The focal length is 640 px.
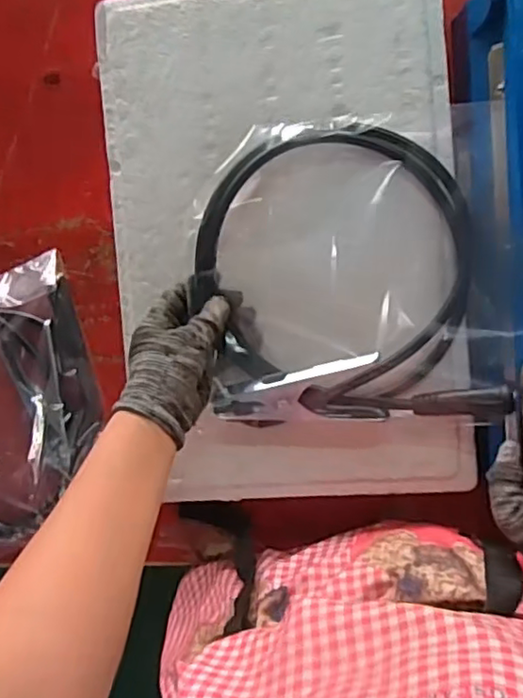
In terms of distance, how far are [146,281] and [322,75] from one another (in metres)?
0.219

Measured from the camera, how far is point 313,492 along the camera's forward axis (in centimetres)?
53.6

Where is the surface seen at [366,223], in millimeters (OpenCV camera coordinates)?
(81, -98, 487)

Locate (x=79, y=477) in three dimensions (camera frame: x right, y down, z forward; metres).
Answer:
(-0.116, 0.081, 0.409)

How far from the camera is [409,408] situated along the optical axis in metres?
0.491

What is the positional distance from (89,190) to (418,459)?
38.7 centimetres

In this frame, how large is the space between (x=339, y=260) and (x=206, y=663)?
286mm

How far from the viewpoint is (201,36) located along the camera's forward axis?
1.662 ft

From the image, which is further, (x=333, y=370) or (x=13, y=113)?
(x=13, y=113)

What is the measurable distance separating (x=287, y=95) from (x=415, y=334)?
8.47 inches

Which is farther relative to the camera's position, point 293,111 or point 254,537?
point 254,537

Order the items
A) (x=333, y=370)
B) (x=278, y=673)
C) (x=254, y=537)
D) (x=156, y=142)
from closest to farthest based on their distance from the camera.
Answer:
(x=278, y=673) < (x=333, y=370) < (x=156, y=142) < (x=254, y=537)

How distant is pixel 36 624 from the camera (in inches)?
13.57

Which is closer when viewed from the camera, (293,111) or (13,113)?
(293,111)

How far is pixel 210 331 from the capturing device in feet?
1.555

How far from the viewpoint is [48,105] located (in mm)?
597

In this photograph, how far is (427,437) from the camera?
508 millimetres

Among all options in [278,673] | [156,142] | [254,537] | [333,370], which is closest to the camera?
[278,673]

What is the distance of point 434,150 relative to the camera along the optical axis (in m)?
0.486

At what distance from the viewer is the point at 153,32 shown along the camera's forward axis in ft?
1.680

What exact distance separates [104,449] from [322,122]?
11.62 inches

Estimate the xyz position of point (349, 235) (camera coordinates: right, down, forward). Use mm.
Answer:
(68, -88, 487)

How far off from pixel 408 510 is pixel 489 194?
274mm
